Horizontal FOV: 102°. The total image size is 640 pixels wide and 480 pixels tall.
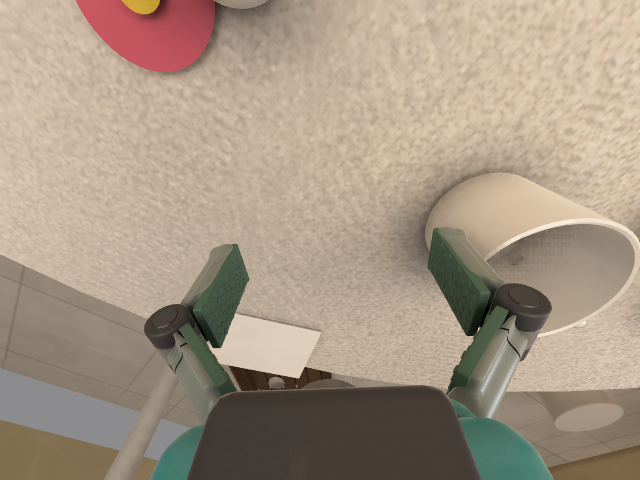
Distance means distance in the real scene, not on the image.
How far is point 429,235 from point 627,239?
3.82 inches

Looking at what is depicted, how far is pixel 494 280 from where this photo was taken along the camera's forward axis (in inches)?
3.64

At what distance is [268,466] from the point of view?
1.09 inches

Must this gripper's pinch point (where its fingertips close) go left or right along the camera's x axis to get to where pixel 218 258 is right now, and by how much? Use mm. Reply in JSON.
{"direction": "left", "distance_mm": 55}

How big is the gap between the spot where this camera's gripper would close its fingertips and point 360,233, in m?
0.09

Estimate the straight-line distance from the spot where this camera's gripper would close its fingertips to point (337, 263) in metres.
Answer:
0.10

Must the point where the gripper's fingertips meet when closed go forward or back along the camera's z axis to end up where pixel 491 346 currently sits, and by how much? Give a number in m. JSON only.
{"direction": "back", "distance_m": 0.063}

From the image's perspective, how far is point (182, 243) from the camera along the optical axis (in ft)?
0.74

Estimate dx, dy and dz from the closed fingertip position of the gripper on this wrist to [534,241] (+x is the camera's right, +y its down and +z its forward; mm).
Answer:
(156, -6, 63)

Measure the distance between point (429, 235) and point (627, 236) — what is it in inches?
3.82

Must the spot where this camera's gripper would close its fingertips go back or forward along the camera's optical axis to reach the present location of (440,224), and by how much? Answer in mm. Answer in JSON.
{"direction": "forward", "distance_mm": 45}

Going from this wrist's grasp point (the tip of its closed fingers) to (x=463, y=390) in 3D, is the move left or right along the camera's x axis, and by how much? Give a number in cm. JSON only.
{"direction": "right", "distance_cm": 3.1}

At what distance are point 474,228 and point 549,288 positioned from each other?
0.09m

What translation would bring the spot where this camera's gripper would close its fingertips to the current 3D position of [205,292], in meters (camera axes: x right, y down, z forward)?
(-0.053, 0.014, -0.032)

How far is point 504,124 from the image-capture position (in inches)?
6.59

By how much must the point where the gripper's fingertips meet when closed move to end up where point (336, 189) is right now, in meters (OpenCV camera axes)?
(0.005, -0.045, 0.059)

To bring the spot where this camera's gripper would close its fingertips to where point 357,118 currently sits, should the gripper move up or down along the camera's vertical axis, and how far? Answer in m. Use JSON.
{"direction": "up", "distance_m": 0.086}

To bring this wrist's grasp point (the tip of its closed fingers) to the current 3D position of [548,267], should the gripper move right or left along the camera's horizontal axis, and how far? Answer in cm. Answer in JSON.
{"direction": "right", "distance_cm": 15.5}

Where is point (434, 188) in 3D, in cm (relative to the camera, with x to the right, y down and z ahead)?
(8.5, -3.8, 19.3)

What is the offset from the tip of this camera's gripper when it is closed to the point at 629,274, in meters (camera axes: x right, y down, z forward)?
(0.157, 0.011, 0.002)
